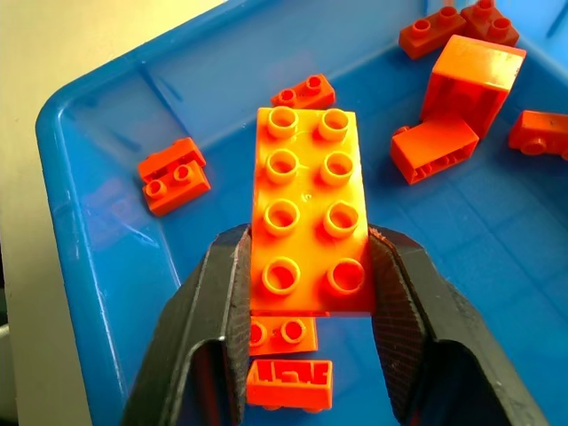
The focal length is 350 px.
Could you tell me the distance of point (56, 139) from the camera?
0.139 meters

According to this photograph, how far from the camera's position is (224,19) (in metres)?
0.146

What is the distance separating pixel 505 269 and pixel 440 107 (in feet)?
0.260

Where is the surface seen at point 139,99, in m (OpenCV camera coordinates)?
(-0.065, -0.052, 0.161)

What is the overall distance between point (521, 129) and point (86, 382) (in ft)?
0.628

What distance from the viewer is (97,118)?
158 millimetres

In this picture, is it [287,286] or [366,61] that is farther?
[366,61]

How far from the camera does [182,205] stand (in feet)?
0.612

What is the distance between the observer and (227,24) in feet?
0.487

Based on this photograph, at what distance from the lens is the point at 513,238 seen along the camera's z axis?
151 mm

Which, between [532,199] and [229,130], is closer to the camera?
[532,199]

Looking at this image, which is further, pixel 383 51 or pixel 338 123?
pixel 383 51

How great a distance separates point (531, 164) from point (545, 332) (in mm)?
74

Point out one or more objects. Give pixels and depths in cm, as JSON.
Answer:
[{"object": "flat orange eight-stud toy brick", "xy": [311, 209], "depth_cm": 9.4}]

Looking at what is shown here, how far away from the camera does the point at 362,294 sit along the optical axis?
83 mm

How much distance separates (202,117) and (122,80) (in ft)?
0.145

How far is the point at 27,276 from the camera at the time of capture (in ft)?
0.583

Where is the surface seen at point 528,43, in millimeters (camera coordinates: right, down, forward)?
(124, -85, 174)
